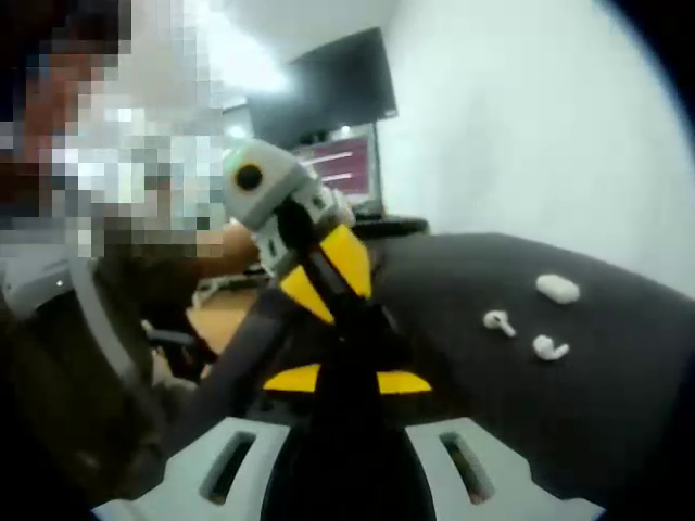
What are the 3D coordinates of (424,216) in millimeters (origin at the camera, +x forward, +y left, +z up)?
(1402, -490, 294)

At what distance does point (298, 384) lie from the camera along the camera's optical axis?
8.4 centimetres

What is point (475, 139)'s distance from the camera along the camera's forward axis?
71.3 centimetres

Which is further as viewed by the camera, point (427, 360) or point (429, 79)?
point (429, 79)

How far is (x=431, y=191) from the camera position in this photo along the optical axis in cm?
122.7

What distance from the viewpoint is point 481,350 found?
5.49 inches

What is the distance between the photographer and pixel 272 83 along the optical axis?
72.2 centimetres

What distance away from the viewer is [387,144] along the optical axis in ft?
6.222

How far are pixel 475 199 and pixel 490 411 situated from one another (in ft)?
3.072

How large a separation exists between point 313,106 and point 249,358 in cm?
82.7

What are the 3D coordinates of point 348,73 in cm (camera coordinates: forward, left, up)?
(56.3, -0.1, 61.9)

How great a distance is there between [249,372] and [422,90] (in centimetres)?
144.0

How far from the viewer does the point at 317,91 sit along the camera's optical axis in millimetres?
647

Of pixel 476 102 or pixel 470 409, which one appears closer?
pixel 470 409

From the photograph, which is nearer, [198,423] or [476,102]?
[198,423]

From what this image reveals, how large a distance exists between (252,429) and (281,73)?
1.071 metres

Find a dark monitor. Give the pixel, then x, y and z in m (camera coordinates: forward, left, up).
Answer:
[325,91], at (0.634, 0.078, 0.592)

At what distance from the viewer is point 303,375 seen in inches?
3.67
